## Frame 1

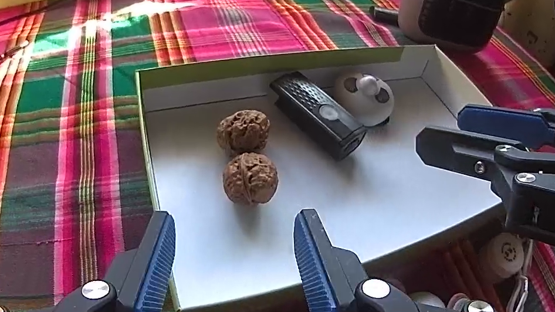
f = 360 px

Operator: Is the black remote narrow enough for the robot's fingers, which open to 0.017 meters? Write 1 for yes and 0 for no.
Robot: 0
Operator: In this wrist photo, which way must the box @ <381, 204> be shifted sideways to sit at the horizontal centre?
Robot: left
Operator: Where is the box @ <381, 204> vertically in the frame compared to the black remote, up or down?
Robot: down
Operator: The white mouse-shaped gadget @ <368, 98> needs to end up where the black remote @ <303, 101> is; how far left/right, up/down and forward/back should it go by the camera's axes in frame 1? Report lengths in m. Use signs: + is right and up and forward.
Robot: (-0.050, -0.004, -0.016)
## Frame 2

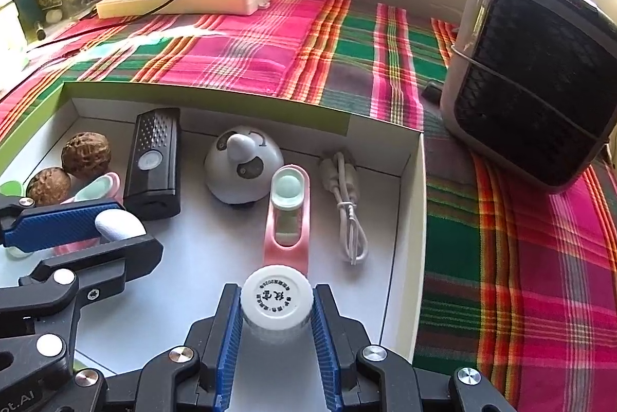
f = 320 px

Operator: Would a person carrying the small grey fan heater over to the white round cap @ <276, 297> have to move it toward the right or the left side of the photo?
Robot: left
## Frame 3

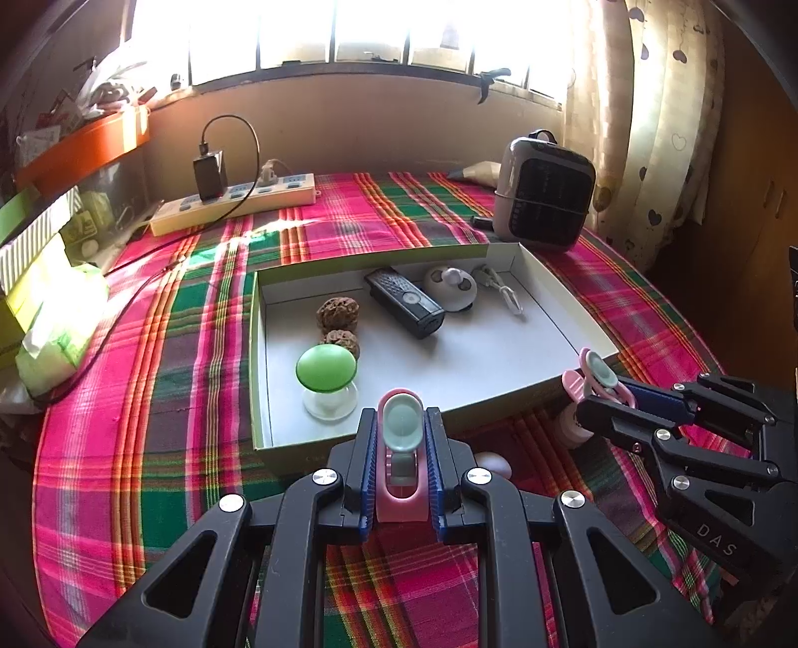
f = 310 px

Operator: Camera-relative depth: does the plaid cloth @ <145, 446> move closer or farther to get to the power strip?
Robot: farther
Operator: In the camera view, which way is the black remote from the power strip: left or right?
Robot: right
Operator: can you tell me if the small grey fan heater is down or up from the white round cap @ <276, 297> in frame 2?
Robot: up
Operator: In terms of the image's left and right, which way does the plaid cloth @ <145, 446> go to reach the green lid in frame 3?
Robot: right
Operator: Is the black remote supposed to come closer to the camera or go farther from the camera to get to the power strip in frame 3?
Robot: farther
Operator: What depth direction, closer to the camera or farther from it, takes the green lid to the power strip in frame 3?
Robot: farther
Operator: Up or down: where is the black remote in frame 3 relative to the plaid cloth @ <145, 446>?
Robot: up
